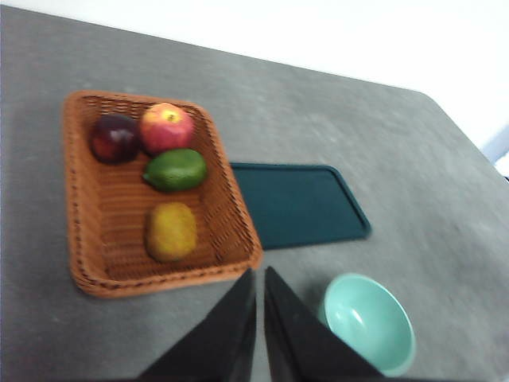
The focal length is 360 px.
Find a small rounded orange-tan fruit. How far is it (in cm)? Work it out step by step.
Position in the image: (169, 231)
Edge pixels: (171, 202), (171, 261)
Apparent span = 261 − 202 = 59 px
Physical span ≈ 6.6 cm
Distance = focal length × physical span ÷ apparent span = 360 × 6.6 ÷ 59 = 40.3 cm
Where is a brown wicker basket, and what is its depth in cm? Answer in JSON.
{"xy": [86, 262], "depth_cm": 33.2}
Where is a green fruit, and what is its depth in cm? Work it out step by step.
Position in the image: (176, 169)
Edge pixels: (143, 177), (205, 164)
Apparent span = √((205 − 143)² + (177 − 164)²) = 63 px
Physical span ≈ 7.9 cm
Distance = focal length × physical span ÷ apparent span = 360 × 7.9 ÷ 63 = 45.1 cm
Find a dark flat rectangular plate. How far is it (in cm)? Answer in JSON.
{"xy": [299, 204], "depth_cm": 59.1}
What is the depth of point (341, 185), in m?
0.668
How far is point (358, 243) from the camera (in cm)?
59.1
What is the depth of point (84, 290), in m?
0.322
